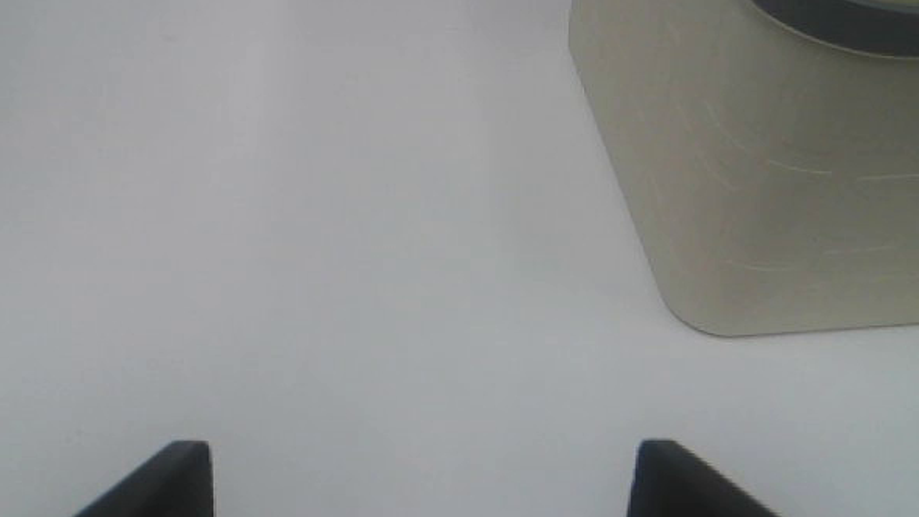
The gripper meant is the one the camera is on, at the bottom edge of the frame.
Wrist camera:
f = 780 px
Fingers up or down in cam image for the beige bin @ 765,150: Up
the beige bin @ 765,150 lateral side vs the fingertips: Right
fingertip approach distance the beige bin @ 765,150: 22.1 centimetres
